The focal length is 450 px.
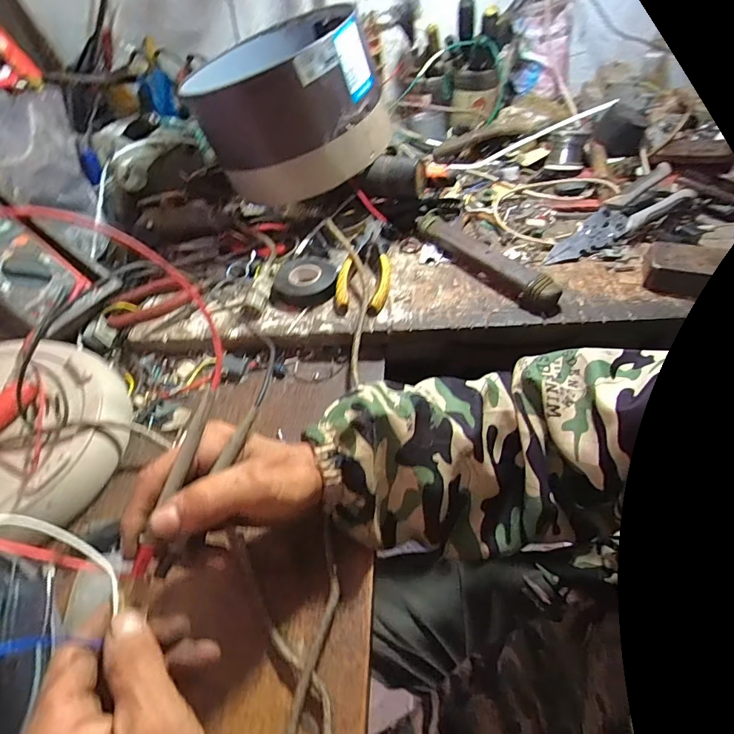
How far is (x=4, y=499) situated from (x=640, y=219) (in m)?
0.71

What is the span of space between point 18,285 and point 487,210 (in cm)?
57.9

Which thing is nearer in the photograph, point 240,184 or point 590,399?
point 590,399

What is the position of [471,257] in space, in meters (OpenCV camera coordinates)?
(0.123, -0.130, 0.535)

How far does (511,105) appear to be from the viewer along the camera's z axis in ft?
2.46

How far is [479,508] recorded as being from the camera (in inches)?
16.16

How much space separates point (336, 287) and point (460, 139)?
1.259ft

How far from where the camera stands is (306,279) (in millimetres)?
538

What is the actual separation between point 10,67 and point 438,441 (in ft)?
2.35

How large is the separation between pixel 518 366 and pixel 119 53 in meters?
0.90

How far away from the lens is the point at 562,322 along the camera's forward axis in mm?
476

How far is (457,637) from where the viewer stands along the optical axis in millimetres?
566

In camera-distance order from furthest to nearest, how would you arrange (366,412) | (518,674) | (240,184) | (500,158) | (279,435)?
1. (500,158)
2. (240,184)
3. (518,674)
4. (279,435)
5. (366,412)

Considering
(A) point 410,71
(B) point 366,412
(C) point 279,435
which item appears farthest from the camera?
(A) point 410,71

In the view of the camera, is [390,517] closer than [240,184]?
Yes

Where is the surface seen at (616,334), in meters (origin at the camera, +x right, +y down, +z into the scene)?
(0.260, -0.034, 0.472)

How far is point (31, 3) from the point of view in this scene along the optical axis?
80.1cm

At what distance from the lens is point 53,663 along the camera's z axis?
21.5cm

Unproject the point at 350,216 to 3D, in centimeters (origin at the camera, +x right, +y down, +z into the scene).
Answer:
(-2.4, -21.7, 65.3)

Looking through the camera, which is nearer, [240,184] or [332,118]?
[332,118]

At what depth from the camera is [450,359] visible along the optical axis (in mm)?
518

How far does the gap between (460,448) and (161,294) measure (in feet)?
1.32

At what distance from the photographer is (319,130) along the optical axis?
0.54 meters
